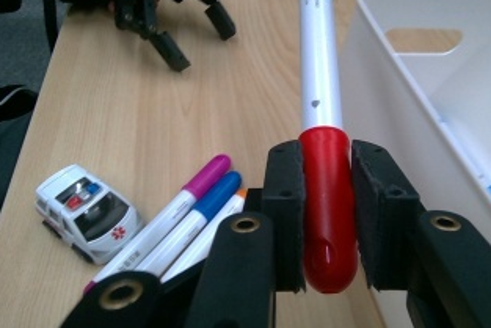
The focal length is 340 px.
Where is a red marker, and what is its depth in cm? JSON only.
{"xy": [331, 253], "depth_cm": 8.5}
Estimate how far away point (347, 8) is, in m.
0.507
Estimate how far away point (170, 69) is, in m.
0.353
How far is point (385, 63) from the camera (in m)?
0.184
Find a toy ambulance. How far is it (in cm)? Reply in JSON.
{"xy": [91, 217], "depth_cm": 21.1}
